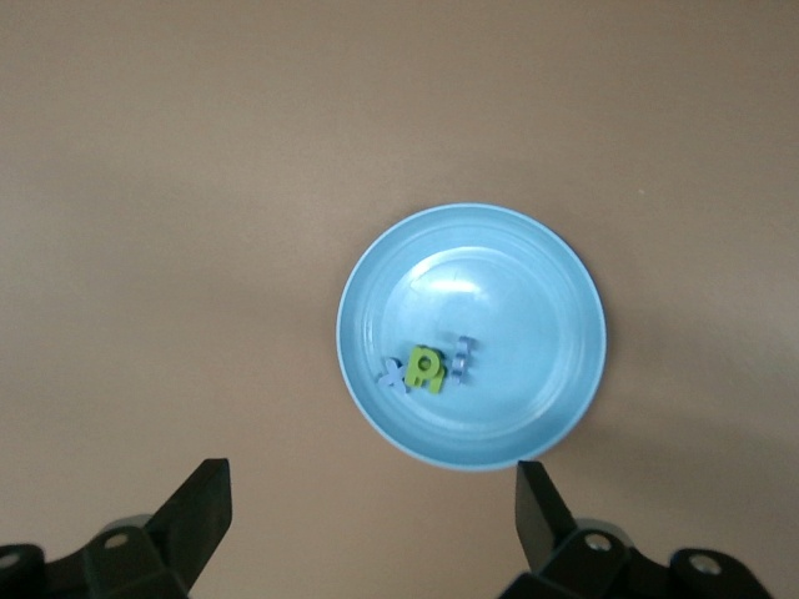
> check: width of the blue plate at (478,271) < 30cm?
Yes.
